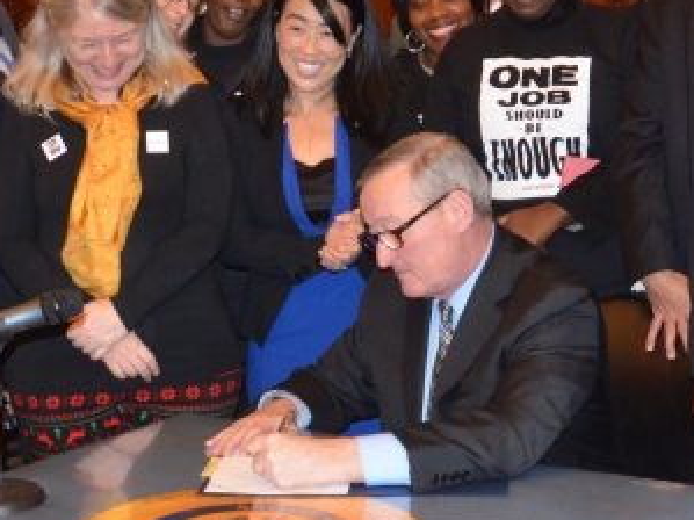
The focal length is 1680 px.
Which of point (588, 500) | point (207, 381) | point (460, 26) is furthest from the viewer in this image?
point (460, 26)

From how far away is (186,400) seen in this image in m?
3.70

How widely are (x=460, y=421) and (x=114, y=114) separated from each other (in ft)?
4.42

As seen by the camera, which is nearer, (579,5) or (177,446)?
(177,446)

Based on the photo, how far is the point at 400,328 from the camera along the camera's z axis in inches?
121

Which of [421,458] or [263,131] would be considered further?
[263,131]

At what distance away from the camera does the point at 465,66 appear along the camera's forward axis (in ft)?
13.2

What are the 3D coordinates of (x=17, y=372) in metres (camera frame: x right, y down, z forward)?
(-0.72, 0.24, 3.69)

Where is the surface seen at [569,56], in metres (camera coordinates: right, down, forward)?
(0.53, -0.48, 3.95)

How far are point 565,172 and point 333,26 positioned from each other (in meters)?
0.66

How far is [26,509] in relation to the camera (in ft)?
9.01

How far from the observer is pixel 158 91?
3.79 m

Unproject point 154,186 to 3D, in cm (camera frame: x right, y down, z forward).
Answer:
(-43, -16, 375)

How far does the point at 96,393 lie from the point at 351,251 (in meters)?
0.64

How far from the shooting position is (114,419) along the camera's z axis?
3670 millimetres

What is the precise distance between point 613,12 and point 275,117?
855 millimetres

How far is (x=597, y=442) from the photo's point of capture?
3.10 metres

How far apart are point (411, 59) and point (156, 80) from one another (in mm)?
909

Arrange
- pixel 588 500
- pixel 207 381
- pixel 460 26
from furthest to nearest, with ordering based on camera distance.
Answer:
1. pixel 460 26
2. pixel 207 381
3. pixel 588 500

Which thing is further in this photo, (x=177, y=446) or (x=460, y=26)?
(x=460, y=26)

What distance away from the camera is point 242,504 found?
2709mm

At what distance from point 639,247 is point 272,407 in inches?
32.9

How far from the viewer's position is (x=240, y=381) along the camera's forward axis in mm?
3823
